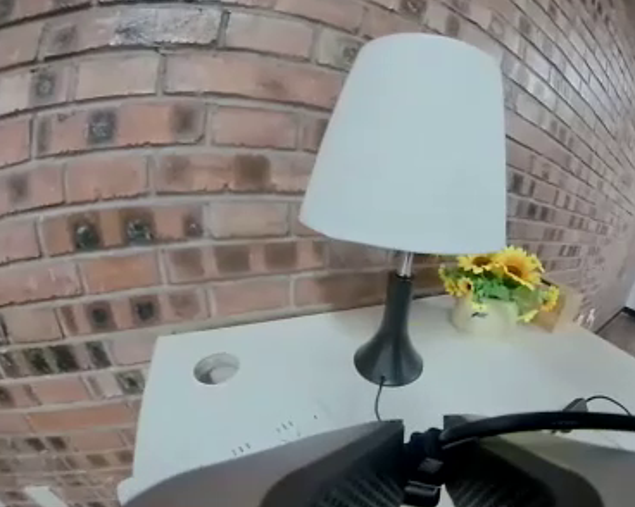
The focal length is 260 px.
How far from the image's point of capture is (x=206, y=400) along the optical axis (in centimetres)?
27.9

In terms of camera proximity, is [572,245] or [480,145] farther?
[572,245]

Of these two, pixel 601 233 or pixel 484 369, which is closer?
pixel 484 369

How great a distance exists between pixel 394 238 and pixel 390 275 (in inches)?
5.08

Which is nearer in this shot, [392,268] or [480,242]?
[480,242]

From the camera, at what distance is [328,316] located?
449mm

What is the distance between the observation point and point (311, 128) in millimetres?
364

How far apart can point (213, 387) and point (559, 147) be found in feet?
3.07

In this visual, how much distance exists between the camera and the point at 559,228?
620mm

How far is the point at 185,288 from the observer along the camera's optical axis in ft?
1.27

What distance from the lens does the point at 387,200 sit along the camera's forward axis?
17.8cm

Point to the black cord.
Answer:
(604, 425)

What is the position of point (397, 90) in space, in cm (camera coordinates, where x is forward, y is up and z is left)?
(17.4, 12.3, -5.0)

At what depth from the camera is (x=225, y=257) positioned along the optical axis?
391 millimetres

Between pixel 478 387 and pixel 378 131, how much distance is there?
32.5 cm

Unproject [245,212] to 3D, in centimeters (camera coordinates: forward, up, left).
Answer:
(38.0, 5.6, 9.9)

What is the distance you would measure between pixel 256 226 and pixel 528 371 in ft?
1.52

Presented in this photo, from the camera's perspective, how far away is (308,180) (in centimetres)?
38.7
